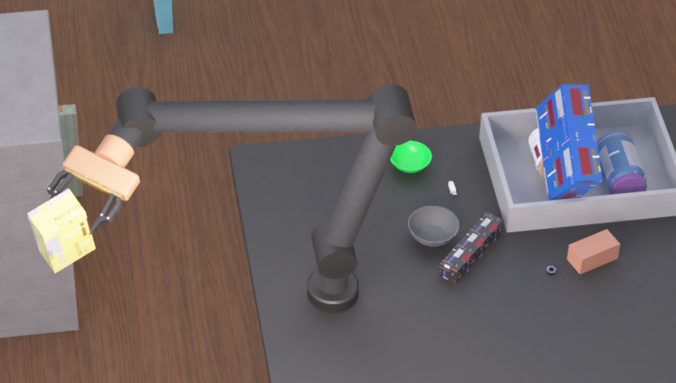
> Guess how far the box at (61, 230) is from the lens. Report lengths in metres. Reply in plain English.
Its depth is about 4.39 meters.
> I need the depth offset of pixel (28, 359) relative to the block at (593, 251), please. Report lengths in metres. Reply in plain English.
Approximately 1.02 meters.
> how far away is pixel (351, 305) from the camera in this shot
Report lengths in metres. Reply in plain English.
About 4.72 meters from the camera.
> How far away does pixel (357, 216) sit from the point where this was shot? Report lengths in metres. Reply in plain English.
Estimated at 4.55 meters.
> I want to know how far pixel (216, 372) is from the camera. Report lengths in metres. Reply in plain English.
It's 5.80 meters away.
